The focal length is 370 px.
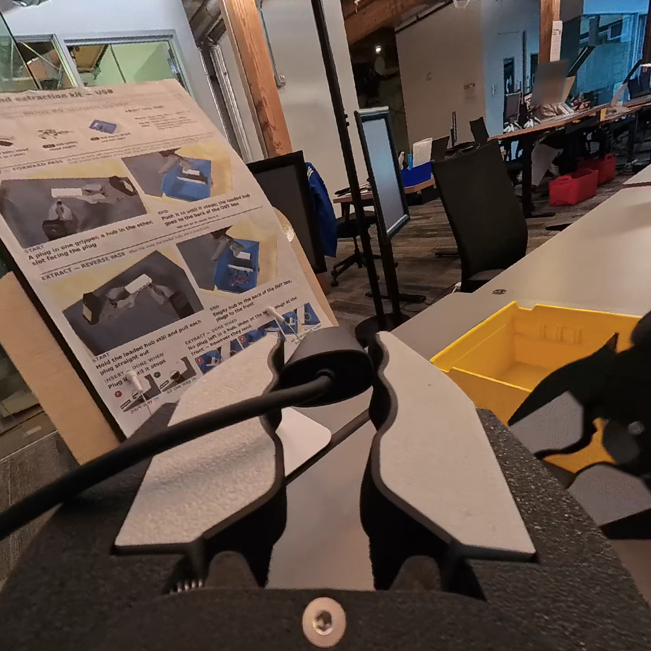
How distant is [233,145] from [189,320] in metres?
4.722

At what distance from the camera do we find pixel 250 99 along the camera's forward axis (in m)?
2.904

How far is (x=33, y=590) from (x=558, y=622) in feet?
0.254

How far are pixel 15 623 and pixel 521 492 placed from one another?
85mm

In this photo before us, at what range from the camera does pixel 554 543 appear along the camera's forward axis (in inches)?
2.34

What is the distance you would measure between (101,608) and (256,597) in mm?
23

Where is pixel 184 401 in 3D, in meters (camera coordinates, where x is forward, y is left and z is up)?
(0.092, 0.036, -0.020)

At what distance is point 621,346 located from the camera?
48.2cm

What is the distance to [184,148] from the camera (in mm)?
489

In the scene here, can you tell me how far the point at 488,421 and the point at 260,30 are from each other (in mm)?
3408

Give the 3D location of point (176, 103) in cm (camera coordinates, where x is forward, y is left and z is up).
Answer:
(52.8, 19.8, 29.1)

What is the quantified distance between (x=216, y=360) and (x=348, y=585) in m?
0.276

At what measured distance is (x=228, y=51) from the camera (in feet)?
14.530

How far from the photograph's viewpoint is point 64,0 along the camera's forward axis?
312.9 cm

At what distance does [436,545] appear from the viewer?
2.35 inches

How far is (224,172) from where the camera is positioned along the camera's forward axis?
1.615ft

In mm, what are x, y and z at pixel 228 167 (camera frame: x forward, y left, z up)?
(499, 125, 198)

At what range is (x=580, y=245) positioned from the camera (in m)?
1.130
